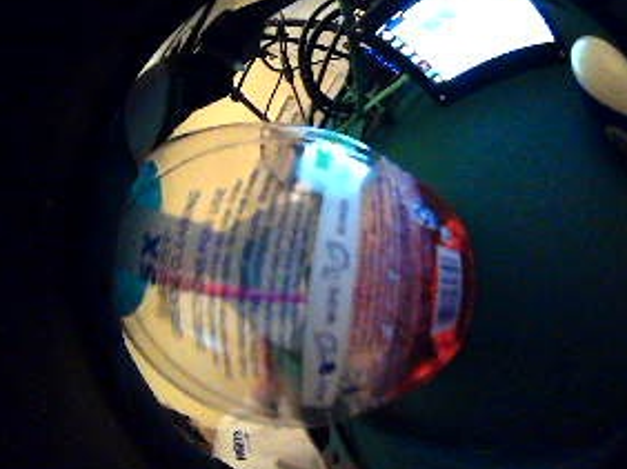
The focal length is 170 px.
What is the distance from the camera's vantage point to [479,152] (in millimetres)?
64

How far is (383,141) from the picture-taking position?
0.604 feet

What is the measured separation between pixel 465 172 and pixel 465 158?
0.035 feet

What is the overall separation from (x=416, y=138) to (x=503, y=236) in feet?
0.40

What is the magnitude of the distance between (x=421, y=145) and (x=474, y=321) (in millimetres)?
145

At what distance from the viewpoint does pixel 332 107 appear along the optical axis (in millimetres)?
172

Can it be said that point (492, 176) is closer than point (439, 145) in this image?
Yes

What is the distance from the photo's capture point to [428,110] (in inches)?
4.48

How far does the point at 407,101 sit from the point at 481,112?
0.378ft

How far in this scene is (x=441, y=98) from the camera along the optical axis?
0.09 meters

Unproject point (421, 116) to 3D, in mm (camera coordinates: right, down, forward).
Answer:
(100, -122, 122)

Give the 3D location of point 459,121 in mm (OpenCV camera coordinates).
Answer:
(104, -91, 79)

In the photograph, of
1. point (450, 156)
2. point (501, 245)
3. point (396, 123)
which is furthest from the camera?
point (396, 123)

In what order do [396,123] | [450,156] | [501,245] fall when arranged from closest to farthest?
1. [501,245]
2. [450,156]
3. [396,123]

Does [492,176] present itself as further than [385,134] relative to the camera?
No

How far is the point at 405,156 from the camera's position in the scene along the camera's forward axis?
0.14 meters

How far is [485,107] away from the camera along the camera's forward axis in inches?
2.18

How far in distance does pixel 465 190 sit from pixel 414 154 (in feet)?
0.23

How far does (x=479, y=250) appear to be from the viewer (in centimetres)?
6.1

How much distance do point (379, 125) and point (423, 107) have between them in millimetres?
85

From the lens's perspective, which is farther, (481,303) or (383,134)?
(383,134)

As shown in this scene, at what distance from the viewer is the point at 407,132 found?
140mm

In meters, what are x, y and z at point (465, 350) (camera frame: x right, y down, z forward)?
(0.074, 0.062, 0.051)
